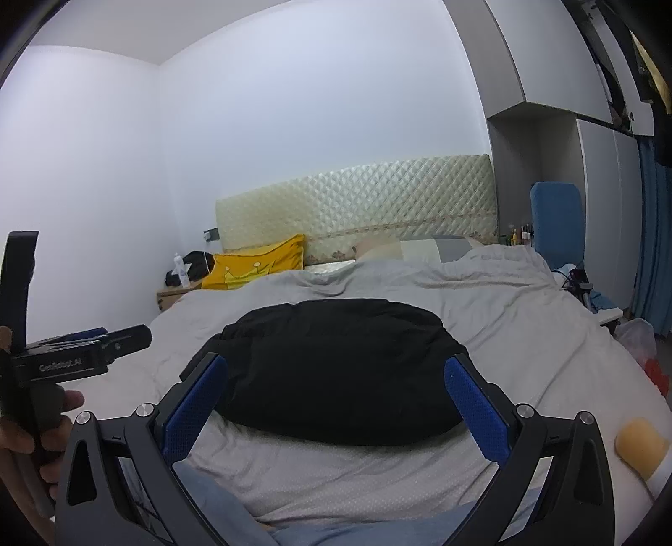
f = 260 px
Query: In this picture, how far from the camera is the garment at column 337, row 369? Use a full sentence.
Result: From the viewpoint of this photo, the garment at column 337, row 369 is 0.38 meters away.
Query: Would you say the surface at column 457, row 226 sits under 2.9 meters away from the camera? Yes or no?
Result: Yes.
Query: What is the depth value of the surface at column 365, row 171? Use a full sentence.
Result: Seen from the camera, the surface at column 365, row 171 lies at a depth of 1.32 meters.
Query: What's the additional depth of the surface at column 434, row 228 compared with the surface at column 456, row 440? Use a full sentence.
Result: Compared with the surface at column 456, row 440, the surface at column 434, row 228 is farther from the lens by 1.01 meters.
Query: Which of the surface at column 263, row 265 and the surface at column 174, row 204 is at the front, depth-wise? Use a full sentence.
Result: From the camera's viewpoint, the closer of the surface at column 263, row 265 and the surface at column 174, row 204 is the surface at column 263, row 265.
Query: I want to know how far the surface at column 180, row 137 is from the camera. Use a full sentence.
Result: The range from the camera to the surface at column 180, row 137 is 1.47 meters.
